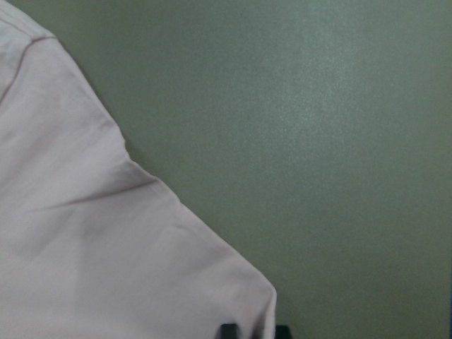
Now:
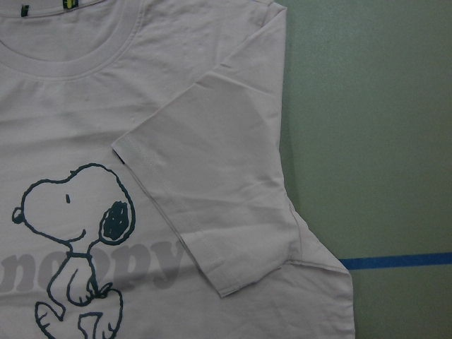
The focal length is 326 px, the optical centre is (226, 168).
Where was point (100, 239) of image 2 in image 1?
out of view
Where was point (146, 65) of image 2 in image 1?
out of view
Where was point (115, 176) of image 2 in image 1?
out of view
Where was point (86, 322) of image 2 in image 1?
out of view
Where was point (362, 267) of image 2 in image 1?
out of view
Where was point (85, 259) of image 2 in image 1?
out of view
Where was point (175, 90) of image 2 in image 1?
out of view
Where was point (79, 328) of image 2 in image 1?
out of view
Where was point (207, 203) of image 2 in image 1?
out of view
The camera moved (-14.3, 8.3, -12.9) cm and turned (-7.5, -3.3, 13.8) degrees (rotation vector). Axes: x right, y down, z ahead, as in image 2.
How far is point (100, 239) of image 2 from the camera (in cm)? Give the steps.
Match in image 1: out of view, so can't triangulate
Depth by eye ≈ 30.1 cm
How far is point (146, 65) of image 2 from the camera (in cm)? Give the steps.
Match in image 1: out of view, so can't triangulate
Depth by eye ≈ 30.9 cm
